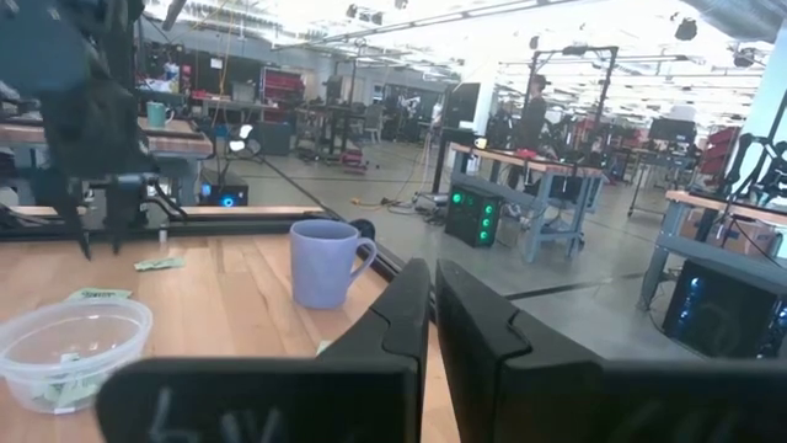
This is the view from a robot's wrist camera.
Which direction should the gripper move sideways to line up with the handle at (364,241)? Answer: Left
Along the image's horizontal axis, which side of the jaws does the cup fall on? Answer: Left
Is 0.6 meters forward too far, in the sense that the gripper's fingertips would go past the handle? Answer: Yes
